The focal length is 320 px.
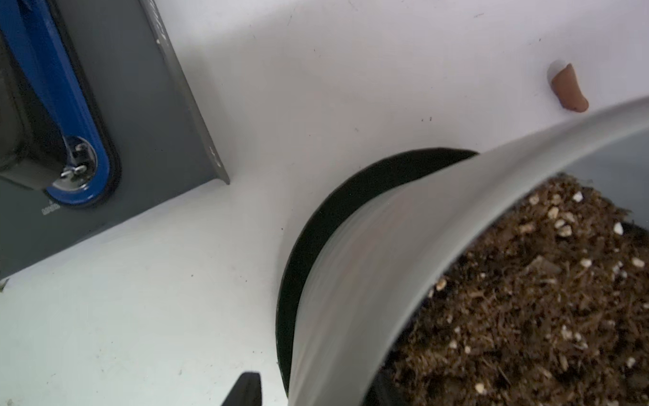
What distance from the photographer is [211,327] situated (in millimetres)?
223

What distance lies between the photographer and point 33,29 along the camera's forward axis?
0.170 meters

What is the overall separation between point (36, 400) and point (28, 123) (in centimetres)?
19.1

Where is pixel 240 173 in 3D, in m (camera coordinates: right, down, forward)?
(-0.061, -0.020, 0.229)

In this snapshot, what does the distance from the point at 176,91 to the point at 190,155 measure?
1.46 inches

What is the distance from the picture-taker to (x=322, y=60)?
23.8cm

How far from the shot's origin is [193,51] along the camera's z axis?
0.230 meters

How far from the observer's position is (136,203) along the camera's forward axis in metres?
0.183

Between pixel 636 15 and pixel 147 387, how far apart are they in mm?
451

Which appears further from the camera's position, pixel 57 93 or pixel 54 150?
pixel 57 93

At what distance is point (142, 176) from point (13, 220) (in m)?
0.074

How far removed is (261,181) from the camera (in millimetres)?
230

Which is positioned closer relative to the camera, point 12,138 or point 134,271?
point 12,138

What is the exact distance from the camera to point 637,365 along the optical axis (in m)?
0.145

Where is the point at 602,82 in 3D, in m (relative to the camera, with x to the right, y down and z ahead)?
(0.215, -0.087, 0.255)

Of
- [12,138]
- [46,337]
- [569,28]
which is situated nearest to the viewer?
[12,138]

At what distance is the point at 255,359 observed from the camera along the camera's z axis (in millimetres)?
224

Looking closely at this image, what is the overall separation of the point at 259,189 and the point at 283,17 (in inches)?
4.72

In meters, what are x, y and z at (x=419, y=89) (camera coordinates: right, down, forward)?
(0.071, -0.079, 0.243)

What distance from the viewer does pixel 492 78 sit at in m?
0.248

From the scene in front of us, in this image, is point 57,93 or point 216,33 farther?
point 216,33

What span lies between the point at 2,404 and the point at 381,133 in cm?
31.5

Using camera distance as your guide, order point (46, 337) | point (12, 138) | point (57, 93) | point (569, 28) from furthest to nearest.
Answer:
point (569, 28) → point (46, 337) → point (57, 93) → point (12, 138)
